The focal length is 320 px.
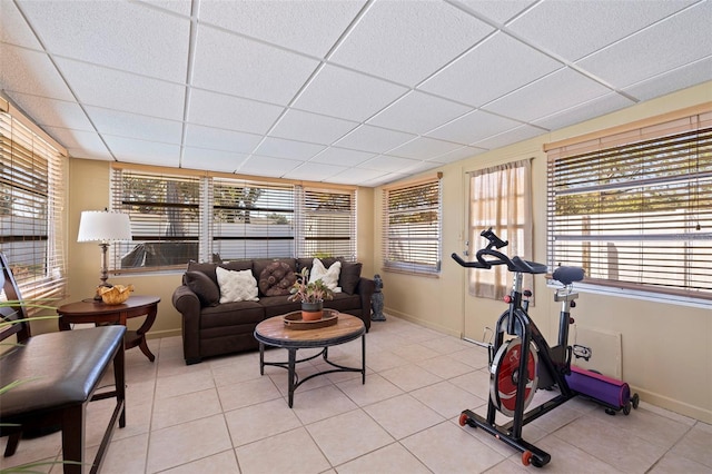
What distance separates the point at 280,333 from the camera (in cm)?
266

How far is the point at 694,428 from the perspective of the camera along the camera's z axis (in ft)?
7.10

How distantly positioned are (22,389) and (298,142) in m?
2.76

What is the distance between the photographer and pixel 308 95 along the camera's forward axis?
2.31 m

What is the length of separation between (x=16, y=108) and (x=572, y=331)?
501 cm

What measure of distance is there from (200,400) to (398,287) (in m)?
3.41

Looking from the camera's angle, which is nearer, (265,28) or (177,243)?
(265,28)

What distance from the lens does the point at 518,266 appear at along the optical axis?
2.08m

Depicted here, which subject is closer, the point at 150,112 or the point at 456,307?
the point at 150,112

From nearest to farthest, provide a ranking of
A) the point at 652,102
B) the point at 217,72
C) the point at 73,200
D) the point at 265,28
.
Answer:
the point at 265,28 → the point at 217,72 → the point at 652,102 → the point at 73,200

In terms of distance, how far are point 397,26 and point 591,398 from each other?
2.94 m

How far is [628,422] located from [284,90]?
11.1 feet

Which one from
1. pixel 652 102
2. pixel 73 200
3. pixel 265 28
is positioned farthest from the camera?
pixel 73 200

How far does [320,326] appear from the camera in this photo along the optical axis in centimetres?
283

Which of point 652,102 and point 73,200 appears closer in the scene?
point 652,102

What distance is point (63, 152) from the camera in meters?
3.47

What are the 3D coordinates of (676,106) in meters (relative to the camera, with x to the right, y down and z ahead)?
(2.39, -0.97, 2.36)

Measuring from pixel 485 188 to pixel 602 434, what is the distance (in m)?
2.55

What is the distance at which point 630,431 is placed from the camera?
84.7 inches

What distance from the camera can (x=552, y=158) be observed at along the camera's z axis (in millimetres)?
3146

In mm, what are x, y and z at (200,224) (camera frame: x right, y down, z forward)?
(-2217, -183, 4527)

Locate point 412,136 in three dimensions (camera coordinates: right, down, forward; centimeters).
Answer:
(57, -102, 321)

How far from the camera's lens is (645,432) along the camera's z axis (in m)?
2.13
